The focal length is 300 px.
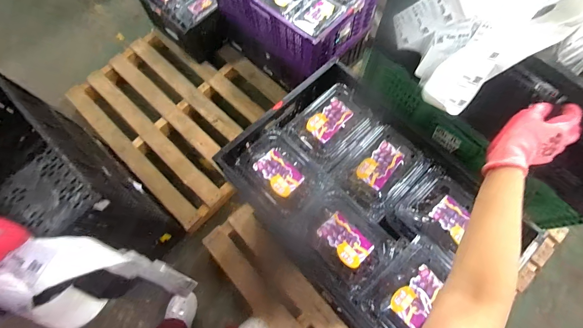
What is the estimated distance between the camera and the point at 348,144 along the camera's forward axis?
0.72 m

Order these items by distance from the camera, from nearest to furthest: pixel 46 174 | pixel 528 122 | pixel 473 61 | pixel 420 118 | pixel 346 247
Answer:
pixel 528 122
pixel 473 61
pixel 346 247
pixel 420 118
pixel 46 174

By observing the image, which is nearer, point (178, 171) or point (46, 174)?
point (46, 174)

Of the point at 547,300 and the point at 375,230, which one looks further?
the point at 547,300

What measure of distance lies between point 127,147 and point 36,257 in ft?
4.11

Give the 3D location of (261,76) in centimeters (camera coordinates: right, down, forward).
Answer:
(-15.6, -44.7, 152.8)

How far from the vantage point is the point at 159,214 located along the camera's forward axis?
1173 millimetres

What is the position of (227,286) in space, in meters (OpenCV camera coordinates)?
(-0.282, 0.543, 1.323)

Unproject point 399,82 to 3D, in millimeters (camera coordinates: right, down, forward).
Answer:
(294, -222, 813)

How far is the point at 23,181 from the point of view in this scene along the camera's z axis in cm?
100.7

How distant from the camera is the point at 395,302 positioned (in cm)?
56.7

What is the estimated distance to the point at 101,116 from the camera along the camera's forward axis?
146.0 cm

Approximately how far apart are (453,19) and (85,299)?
2.335 ft

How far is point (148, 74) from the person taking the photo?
5.194 feet

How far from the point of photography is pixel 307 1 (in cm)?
115.4

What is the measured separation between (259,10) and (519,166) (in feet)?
3.46

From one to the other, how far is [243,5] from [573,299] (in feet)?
6.07

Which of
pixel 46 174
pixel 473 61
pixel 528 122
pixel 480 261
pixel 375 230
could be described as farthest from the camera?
pixel 46 174

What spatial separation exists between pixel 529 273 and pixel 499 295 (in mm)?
1159

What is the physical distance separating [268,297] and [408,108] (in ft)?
2.89

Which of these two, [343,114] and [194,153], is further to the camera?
[194,153]

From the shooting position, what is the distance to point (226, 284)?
132.1 centimetres

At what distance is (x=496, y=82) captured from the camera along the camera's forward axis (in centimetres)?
68.6
